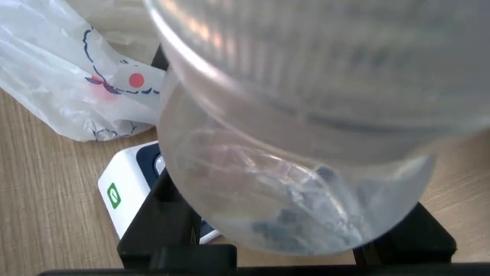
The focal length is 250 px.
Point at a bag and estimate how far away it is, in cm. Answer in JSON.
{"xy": [89, 89], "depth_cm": 21.3}
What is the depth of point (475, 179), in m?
0.325
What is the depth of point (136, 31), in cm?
37.4
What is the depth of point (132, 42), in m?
0.357
